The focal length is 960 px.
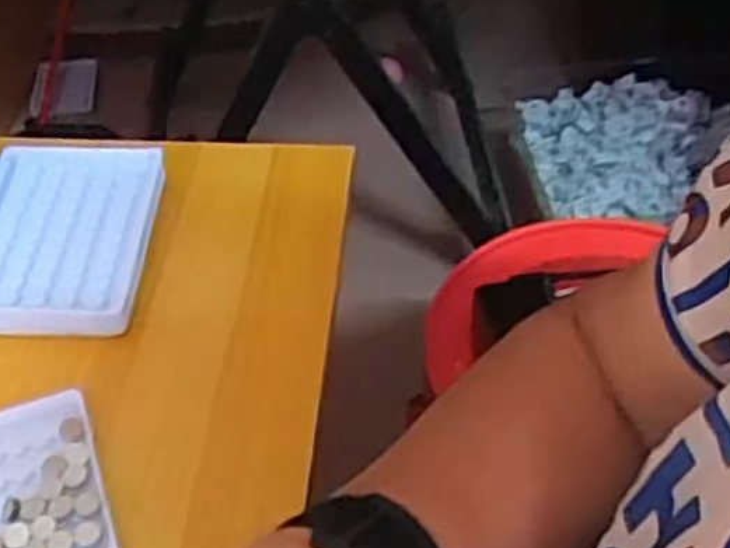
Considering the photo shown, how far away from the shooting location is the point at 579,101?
1218 millimetres

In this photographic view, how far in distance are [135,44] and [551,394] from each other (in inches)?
48.71

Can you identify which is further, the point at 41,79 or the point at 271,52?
the point at 41,79

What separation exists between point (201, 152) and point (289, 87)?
458 millimetres

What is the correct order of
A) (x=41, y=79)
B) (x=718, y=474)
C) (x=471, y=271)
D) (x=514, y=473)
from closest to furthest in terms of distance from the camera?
(x=718, y=474) → (x=514, y=473) → (x=471, y=271) → (x=41, y=79)

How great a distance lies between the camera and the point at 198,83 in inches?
59.12

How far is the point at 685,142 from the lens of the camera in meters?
1.16

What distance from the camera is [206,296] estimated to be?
0.51 m

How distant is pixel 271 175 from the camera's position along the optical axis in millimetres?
562

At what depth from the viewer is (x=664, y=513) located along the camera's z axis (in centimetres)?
27.7

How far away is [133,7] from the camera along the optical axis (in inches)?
56.39

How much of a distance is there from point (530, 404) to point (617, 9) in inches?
53.73

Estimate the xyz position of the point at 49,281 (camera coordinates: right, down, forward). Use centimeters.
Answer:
(-16.4, 0.4, 48.8)

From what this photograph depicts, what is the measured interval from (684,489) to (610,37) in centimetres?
147.2

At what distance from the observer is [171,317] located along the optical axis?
49.9 cm

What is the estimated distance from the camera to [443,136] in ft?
4.81

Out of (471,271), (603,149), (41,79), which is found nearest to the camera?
(471,271)

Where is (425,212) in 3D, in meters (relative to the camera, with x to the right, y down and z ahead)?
(0.073, -0.077, 1.199)

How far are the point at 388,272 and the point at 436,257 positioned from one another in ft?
0.22

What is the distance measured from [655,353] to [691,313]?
0.143ft

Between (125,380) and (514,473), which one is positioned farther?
(125,380)

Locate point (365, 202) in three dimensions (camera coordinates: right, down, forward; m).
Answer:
(-0.001, -0.088, 1.176)

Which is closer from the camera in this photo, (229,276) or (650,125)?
(229,276)
